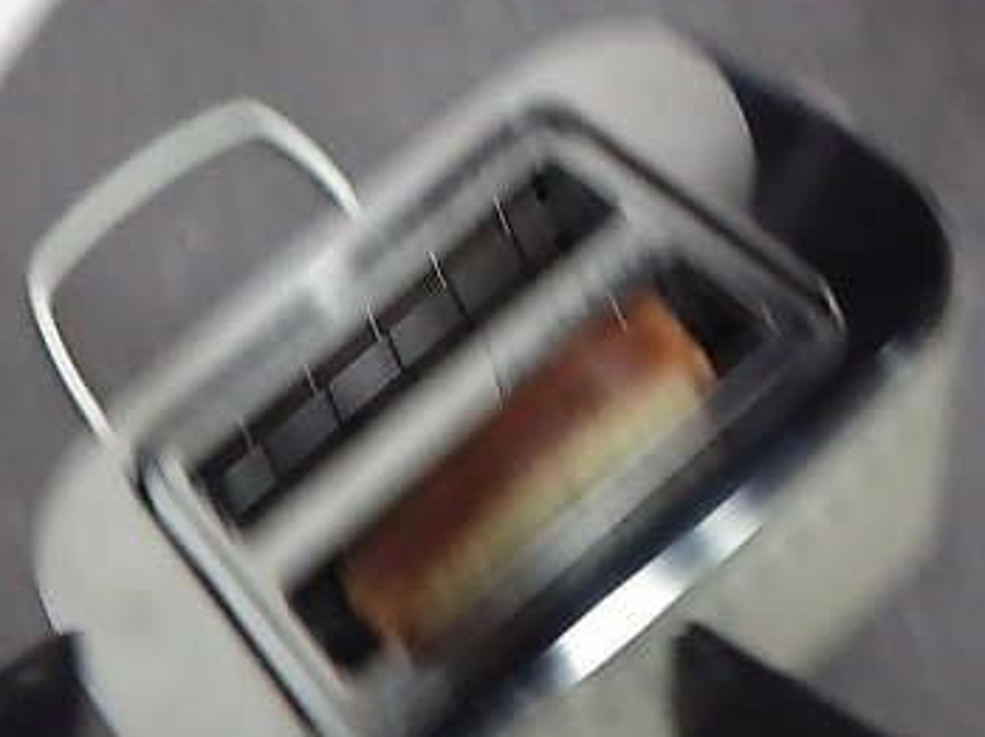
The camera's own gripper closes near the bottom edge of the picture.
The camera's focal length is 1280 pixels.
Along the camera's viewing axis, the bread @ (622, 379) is 12.8 inches out.
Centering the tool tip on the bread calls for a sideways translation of 2.4 inches to the right.
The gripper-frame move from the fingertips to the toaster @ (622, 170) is 2.6 inches to the right, 0.4 inches up and 9.9 inches forward.
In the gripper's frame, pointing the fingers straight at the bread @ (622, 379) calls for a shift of 2.4 inches to the right and 1.4 inches down.
